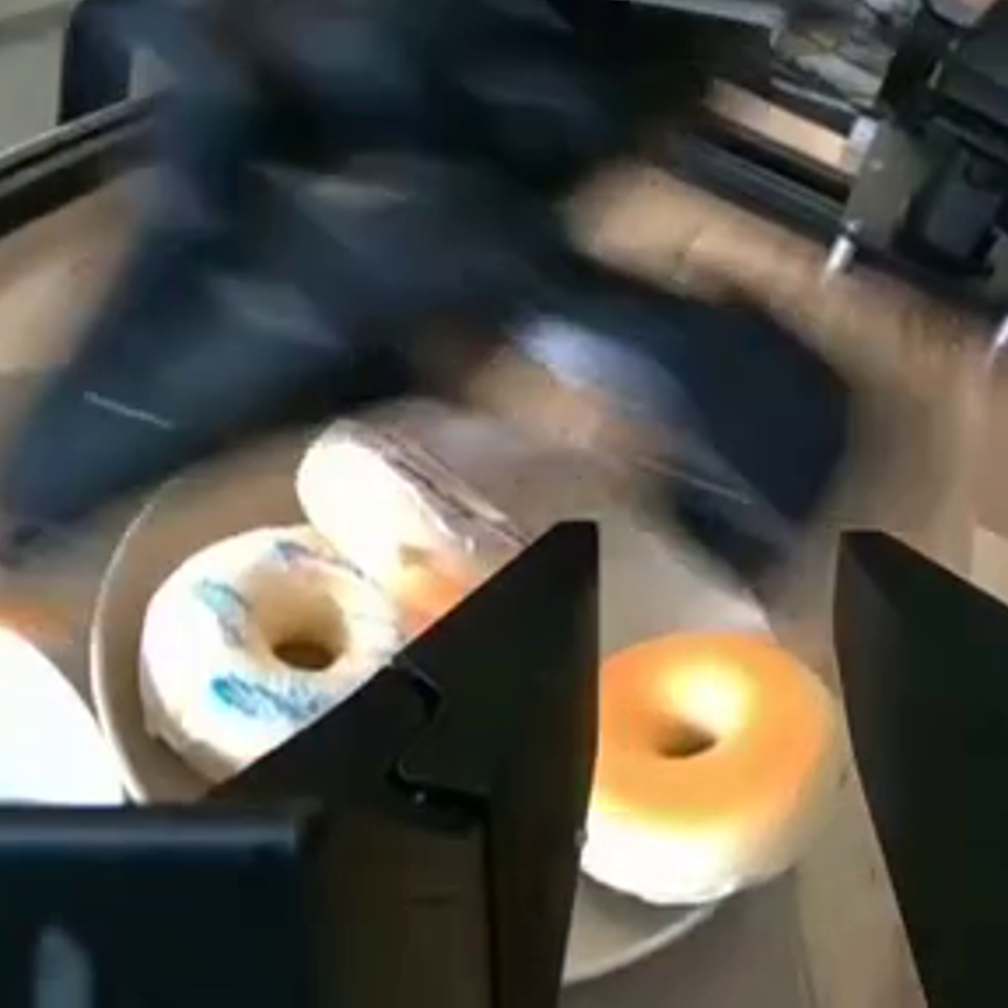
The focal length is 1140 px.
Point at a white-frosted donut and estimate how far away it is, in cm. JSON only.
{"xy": [267, 635], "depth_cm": 30.5}
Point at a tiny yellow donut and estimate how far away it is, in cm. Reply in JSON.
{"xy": [719, 775], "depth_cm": 28.9}
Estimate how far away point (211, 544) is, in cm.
33.9
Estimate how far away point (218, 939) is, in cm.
3.6
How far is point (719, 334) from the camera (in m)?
0.152
